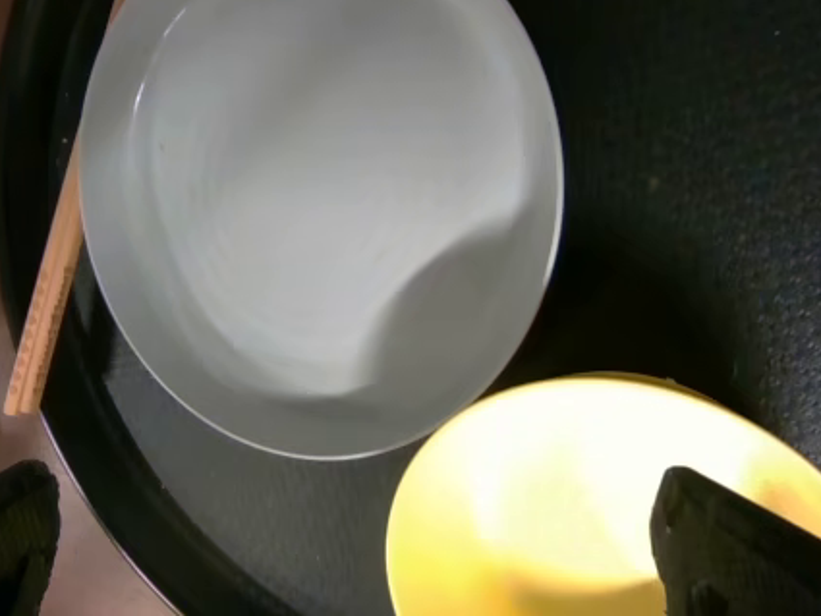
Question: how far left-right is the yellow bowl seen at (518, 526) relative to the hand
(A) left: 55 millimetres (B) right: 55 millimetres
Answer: B

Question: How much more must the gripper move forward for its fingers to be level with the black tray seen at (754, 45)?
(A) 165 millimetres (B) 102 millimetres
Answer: B

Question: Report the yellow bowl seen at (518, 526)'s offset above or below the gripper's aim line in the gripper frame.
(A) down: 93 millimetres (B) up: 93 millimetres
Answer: A

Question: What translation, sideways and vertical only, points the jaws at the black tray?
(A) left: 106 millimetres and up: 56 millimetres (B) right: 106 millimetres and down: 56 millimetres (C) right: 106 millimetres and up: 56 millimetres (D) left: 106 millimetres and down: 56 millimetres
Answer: C

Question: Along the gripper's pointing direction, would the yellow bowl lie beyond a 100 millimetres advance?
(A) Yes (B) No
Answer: B

